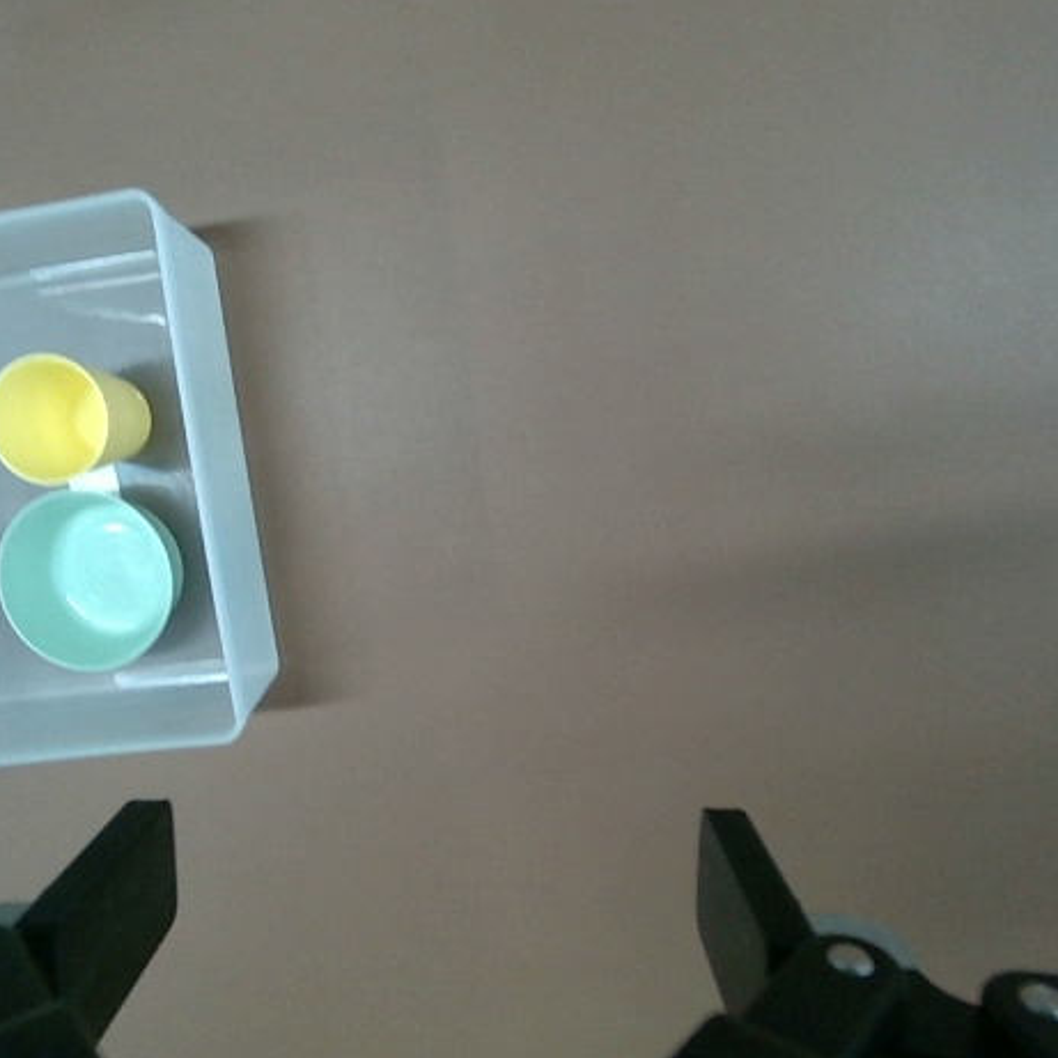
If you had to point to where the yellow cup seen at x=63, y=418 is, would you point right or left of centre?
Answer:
Left.
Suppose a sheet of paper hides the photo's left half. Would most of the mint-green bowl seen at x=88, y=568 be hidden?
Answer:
Yes.
